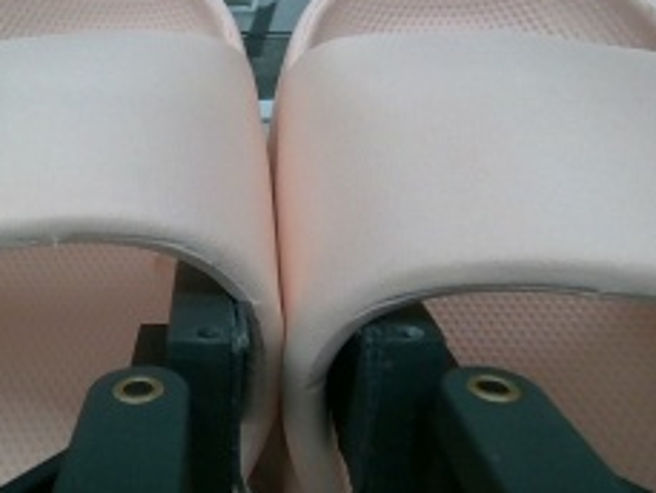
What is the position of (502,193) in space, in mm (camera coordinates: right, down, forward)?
(23, -7, 87)

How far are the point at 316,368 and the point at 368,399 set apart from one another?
12 mm

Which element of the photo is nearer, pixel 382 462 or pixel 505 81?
pixel 382 462

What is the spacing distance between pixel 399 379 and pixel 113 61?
70mm

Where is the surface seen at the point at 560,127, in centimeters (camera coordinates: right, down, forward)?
(3.3, -1.7, 9.6)

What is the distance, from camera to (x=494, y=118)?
0.10 meters

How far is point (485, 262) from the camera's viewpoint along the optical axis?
8.1cm

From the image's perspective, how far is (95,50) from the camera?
0.341 ft

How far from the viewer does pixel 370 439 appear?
77 millimetres

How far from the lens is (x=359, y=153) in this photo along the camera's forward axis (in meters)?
0.10

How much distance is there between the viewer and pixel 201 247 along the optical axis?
0.09 meters

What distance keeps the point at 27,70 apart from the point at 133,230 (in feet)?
0.12

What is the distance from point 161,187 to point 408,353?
0.04 metres

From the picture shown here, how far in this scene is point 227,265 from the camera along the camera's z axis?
8.5 cm

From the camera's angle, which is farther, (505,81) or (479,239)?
(505,81)

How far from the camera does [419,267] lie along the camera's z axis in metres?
0.08

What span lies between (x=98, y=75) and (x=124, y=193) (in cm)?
2.6

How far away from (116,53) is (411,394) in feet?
0.24

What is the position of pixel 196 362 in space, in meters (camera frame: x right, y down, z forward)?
(-0.016, 0.014, 0.074)

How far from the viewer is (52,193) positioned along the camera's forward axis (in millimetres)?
79
